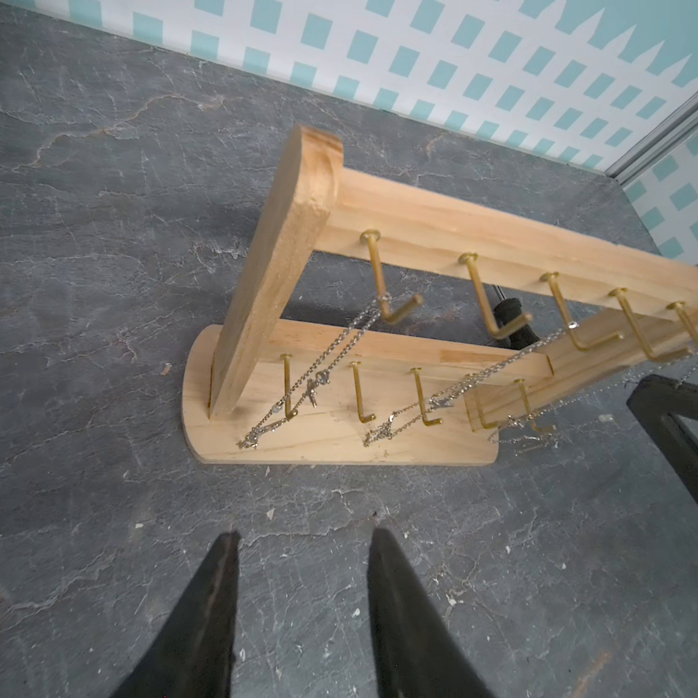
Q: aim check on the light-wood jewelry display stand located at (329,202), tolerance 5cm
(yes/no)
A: No.
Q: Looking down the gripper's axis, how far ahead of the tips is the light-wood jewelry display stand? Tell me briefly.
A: Looks like 5.1cm.
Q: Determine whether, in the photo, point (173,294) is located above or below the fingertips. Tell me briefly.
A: Point (173,294) appears above the fingertips in the photo.
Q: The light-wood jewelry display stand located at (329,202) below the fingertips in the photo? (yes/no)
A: No.
